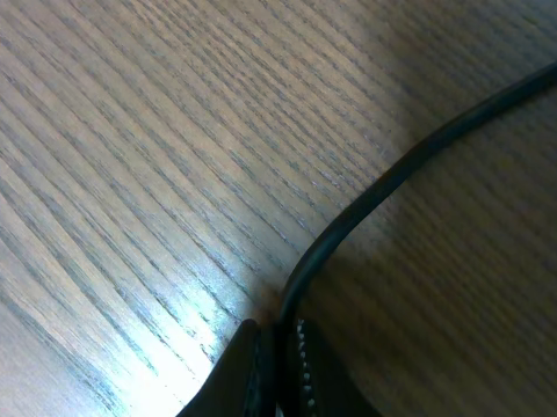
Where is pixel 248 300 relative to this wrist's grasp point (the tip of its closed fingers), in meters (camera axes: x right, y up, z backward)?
(-0.008, 0.010, -0.005)

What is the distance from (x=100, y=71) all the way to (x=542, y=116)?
4.72 inches

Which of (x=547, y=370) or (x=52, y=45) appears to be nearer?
(x=547, y=370)

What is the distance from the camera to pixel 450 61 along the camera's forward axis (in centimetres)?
9.7

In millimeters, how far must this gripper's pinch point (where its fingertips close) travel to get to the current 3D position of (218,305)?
19

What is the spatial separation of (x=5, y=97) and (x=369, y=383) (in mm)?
131

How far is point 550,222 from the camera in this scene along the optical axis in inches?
3.59

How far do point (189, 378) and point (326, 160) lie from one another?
6.9 cm

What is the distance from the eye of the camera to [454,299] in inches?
3.66

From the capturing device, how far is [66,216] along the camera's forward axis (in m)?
0.108

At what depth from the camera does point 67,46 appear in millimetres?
111

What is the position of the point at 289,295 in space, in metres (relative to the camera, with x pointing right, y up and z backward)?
(0.003, -0.022, -0.097)

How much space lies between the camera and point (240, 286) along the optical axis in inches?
3.94

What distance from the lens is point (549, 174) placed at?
0.301ft

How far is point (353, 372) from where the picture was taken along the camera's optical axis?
0.312 ft

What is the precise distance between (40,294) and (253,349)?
0.230 feet

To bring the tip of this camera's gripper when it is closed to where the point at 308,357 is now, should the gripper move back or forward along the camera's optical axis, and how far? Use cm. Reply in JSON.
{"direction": "back", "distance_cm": 2.1}

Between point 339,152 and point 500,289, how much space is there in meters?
0.053

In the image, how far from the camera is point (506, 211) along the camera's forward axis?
0.304ft

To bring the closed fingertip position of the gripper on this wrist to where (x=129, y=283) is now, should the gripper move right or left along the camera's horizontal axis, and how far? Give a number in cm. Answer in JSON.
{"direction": "left", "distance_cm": 4.1}

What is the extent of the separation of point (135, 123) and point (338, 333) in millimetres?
80

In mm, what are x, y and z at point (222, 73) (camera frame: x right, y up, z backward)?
(-16, 37, -104)

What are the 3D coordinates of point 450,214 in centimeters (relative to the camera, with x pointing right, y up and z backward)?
(4.3, -0.2, -9.4)
